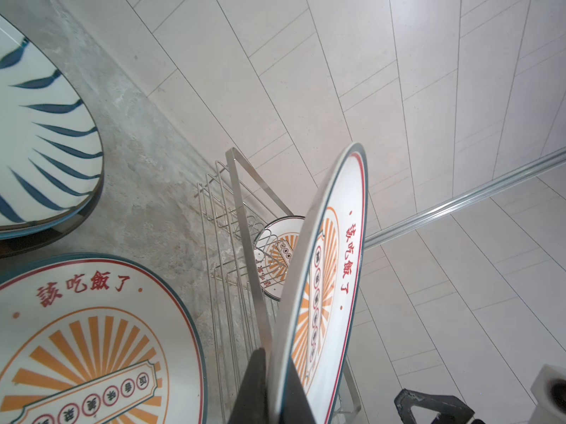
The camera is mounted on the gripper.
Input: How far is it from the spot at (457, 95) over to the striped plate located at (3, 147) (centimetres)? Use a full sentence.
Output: Measured point to point, the spot at (457, 95) and the striped plate located at (3, 147) are 81.0 cm apart.
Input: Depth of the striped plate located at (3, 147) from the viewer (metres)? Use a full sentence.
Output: Along the camera's viewing axis, the striped plate located at (3, 147) is 0.167 m out.
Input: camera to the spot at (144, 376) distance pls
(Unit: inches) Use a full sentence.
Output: The spot at (144, 376) sits 7.6 in from the camera.
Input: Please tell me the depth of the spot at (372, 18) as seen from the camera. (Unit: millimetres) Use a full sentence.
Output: The spot at (372, 18) is at a depth of 480 mm.
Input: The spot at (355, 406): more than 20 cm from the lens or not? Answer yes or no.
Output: yes
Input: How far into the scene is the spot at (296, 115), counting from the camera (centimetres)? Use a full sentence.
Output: The spot at (296, 115) has a depth from the camera of 57.7 cm.
